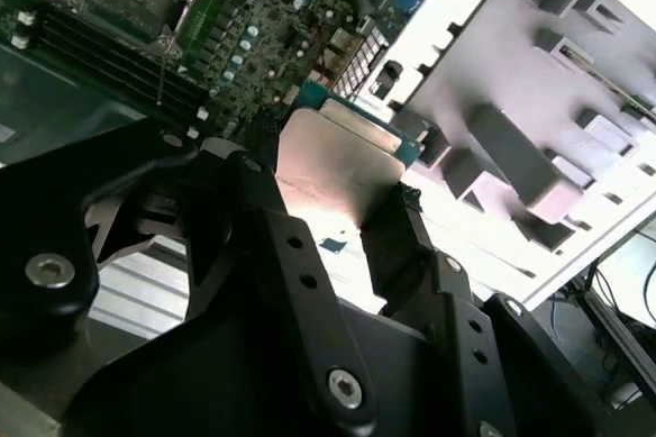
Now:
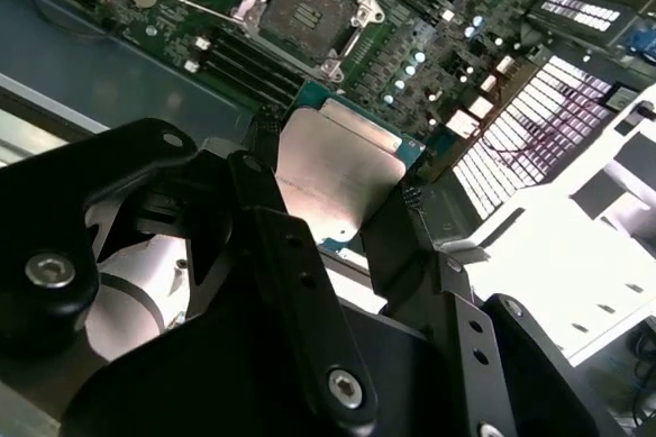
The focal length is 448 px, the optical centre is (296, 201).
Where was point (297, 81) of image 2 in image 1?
[137, 59]
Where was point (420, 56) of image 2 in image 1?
[252, 30]
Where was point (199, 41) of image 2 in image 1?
[21, 15]
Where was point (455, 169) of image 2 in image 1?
hidden
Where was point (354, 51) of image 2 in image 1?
[188, 26]
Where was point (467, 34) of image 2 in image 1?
[297, 6]
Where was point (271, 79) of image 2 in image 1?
[109, 56]
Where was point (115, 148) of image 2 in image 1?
on the gripper
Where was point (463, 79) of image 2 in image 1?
[300, 53]
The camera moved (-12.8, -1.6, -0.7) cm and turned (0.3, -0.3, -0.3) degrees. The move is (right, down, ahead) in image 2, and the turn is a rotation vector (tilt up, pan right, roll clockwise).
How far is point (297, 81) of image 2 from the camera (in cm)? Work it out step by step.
Match in image 1: (137, 59)
Lens distortion: small
With the camera's turn undone = (137, 59) rotated by (-0.3, 0.3, 0.3) degrees = (141, 61)
Shift in x = 141 - 297 = -156 px
Pixels from centre = 141 - 296 = -155 px
Depth = (focal length * move right - pixels from centre * move ahead) / shift = (448 * (-12.8) - (-155) * (-0.7)) / (-156) = (-5734.4 - 108.5) / (-156) = -5842.9 / (-156) = 37.5 cm
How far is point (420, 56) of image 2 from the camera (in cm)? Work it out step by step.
Match in image 1: (252, 30)
Lens distortion: small
With the camera's turn undone = (252, 30) rotated by (-0.3, 0.3, 0.3) degrees = (255, 33)
Shift in x = 255 - 420 = -165 px
Pixels from centre = 255 - 296 = -41 px
Depth = (focal length * move right - pixels from centre * move ahead) / shift = (448 * (-12.8) - (-41) * (-0.7)) / (-165) = (-5734.4 - 28.7) / (-165) = -5763.1 / (-165) = 34.9 cm
